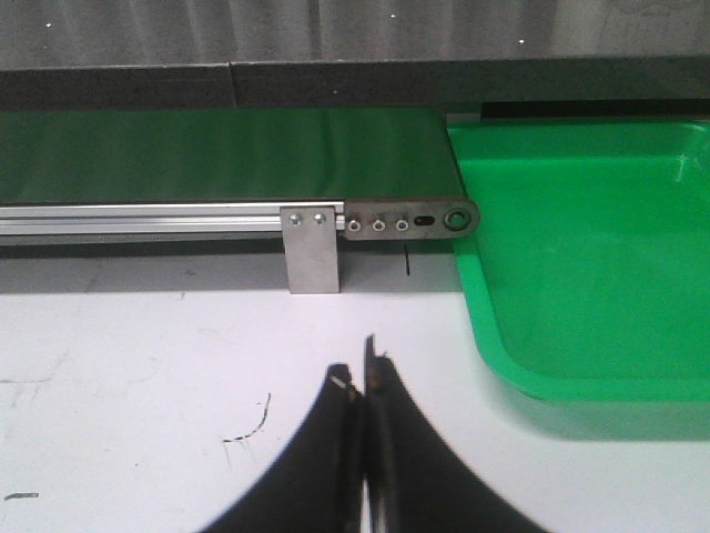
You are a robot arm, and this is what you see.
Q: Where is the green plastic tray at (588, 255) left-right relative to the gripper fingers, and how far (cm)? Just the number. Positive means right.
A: +16.3
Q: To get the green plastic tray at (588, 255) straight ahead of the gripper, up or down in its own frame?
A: down
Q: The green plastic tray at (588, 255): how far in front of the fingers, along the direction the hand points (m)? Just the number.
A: 0.269
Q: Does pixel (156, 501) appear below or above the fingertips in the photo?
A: below
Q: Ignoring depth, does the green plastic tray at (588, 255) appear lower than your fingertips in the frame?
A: no
